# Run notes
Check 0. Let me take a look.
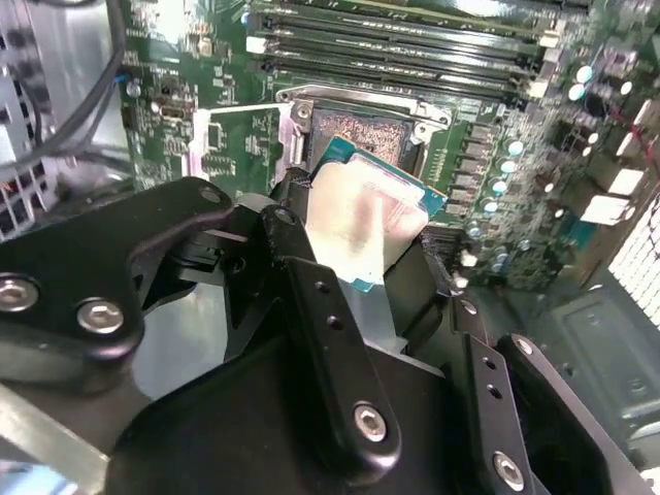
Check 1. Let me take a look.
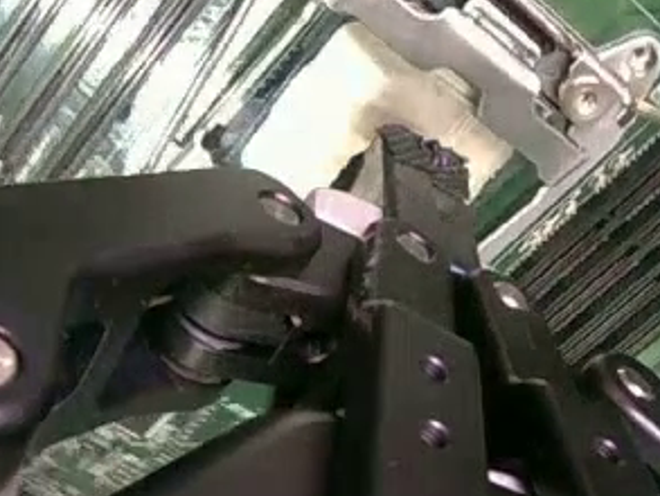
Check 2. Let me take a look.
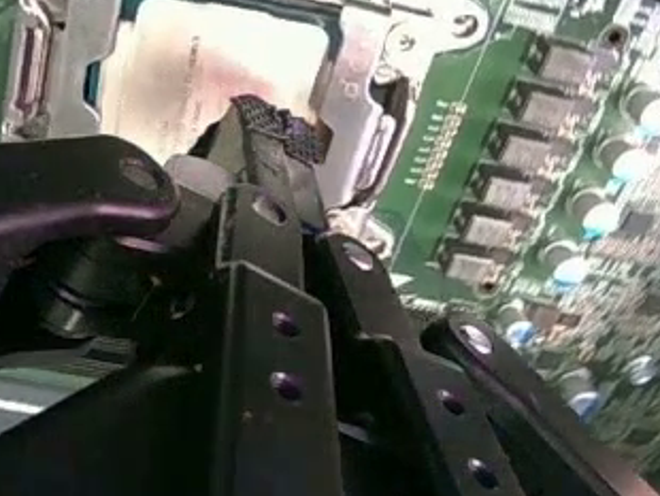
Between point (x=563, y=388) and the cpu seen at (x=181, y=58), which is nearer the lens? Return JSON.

{"estimate": "cpu seen at (x=181, y=58)"}

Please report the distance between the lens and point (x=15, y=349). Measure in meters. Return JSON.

{"estimate_m": 0.098}

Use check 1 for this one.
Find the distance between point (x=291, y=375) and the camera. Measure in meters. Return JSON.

{"estimate_m": 0.113}

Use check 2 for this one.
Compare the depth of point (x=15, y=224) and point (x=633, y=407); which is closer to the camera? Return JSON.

{"estimate": "point (x=15, y=224)"}

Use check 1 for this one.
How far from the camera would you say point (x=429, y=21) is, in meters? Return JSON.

{"estimate_m": 0.155}

